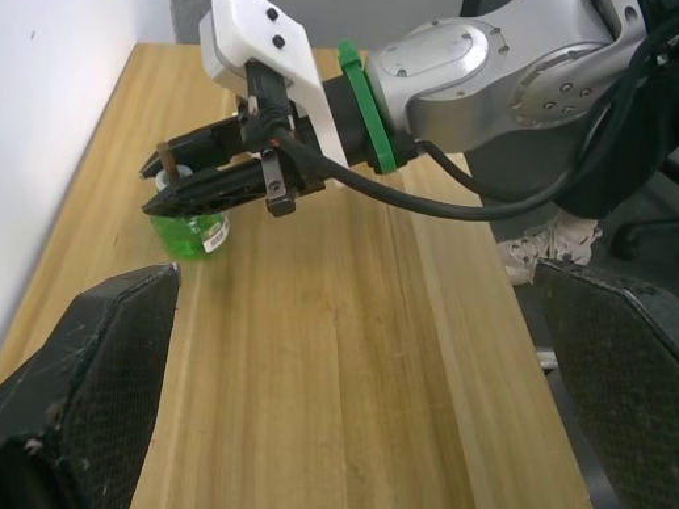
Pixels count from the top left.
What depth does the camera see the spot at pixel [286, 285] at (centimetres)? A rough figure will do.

31 centimetres or so.

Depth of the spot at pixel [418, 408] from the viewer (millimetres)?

Close to 265 millimetres.

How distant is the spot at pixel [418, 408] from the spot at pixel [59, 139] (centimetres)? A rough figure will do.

~28 centimetres

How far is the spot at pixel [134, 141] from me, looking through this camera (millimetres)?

It's about 384 millimetres away.

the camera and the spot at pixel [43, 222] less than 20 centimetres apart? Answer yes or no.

no

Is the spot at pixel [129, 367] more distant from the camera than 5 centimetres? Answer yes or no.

yes

